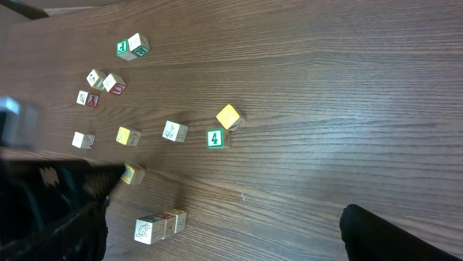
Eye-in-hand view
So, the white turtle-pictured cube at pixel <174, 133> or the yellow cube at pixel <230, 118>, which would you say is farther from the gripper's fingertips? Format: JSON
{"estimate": "white turtle-pictured cube"}
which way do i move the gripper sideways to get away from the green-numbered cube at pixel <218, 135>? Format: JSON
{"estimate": "right"}
